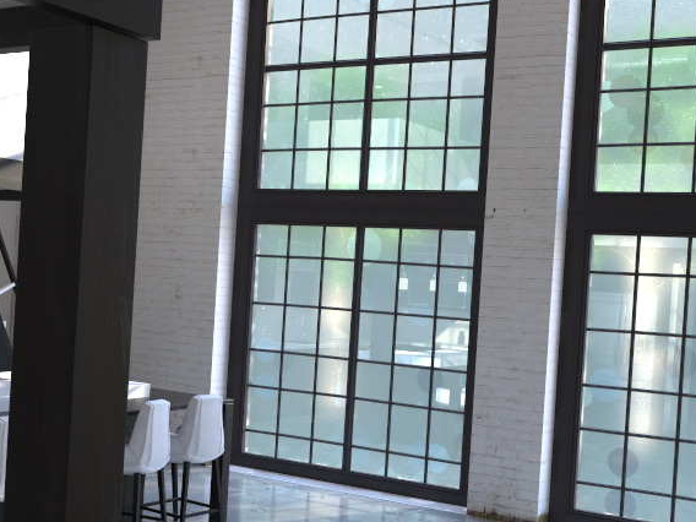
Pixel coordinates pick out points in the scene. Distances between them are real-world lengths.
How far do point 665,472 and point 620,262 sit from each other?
61.2 inches

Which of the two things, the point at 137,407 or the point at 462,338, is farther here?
the point at 462,338

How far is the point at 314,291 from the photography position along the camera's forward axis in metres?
9.53

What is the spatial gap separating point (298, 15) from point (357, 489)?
4.18m

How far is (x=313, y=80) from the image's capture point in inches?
379

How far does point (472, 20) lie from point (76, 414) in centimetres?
750

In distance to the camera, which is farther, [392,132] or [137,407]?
[392,132]

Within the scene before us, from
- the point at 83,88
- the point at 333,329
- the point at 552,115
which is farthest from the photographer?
the point at 333,329

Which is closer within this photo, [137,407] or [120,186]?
[120,186]

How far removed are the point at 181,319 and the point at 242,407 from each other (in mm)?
970

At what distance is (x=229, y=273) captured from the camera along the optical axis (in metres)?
9.82

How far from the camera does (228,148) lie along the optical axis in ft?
31.9

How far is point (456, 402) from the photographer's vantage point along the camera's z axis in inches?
349

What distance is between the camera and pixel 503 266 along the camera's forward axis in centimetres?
839

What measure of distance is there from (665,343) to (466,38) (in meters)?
2.87

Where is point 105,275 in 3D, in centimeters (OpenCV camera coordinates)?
(-45, 3, 199)

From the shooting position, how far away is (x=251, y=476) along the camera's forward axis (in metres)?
9.31

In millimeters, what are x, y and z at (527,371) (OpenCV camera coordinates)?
(1330, 830, 8267)

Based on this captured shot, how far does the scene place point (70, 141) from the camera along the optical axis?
6.38 ft

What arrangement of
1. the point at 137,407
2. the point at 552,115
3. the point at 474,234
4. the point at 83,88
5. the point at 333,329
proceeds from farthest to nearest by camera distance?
1. the point at 333,329
2. the point at 474,234
3. the point at 552,115
4. the point at 137,407
5. the point at 83,88

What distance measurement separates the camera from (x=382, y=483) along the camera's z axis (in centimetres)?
907

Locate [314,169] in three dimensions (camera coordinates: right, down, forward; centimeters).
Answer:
(-30, -80, 959)

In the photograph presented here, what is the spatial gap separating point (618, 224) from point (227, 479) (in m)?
3.43
